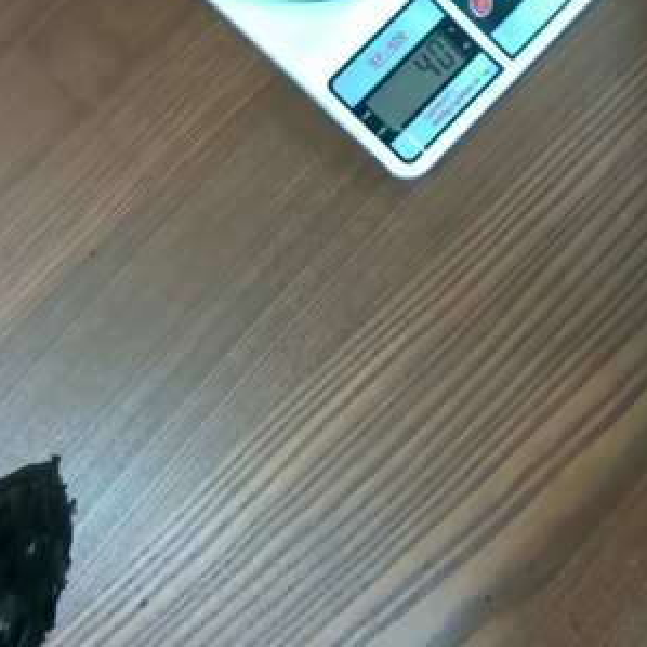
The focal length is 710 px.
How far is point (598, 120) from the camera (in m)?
0.346
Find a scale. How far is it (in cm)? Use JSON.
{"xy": [405, 27], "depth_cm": 32.8}
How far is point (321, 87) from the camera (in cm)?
32.5
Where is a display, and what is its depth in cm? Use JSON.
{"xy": [431, 65], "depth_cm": 32.8}
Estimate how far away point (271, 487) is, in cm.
32.5
